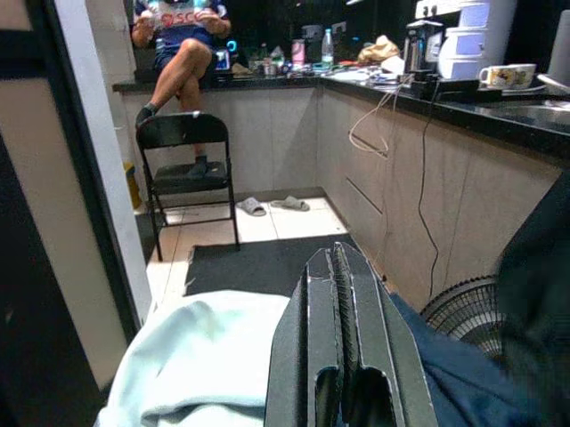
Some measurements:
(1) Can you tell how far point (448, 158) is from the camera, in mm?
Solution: 1007 mm.
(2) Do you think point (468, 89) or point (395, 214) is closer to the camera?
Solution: Point (468, 89).
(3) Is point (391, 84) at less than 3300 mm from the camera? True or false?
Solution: True.
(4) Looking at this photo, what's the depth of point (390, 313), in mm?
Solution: 81 mm.
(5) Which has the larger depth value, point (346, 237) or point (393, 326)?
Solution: Point (346, 237).
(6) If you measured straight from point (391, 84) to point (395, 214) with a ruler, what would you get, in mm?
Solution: 547 mm.
